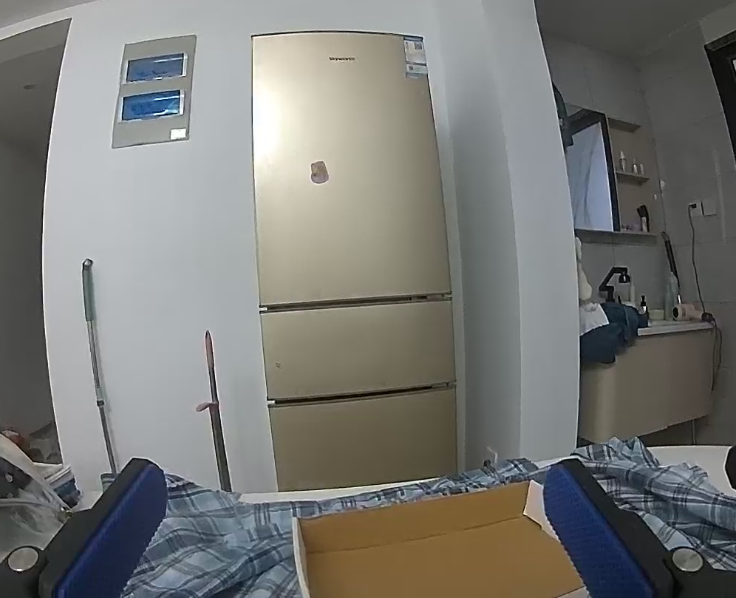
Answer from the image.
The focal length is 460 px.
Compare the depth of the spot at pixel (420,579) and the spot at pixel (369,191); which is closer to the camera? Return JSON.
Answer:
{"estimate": "spot at pixel (420,579)"}
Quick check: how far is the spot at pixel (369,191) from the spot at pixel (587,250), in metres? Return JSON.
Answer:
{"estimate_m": 1.21}
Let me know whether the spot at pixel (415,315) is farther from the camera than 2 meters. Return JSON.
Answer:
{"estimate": false}
